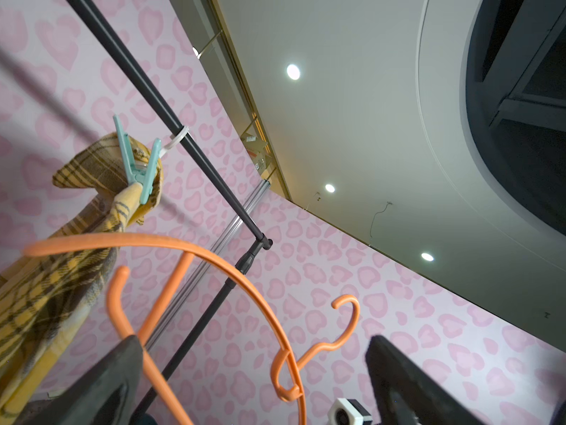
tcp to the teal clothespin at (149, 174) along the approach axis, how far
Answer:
Approx. 13.8 centimeters.
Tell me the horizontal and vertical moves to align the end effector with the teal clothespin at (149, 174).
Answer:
Left by 9.2 centimeters, then up by 2.1 centimeters.
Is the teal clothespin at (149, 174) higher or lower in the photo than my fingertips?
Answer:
Higher.
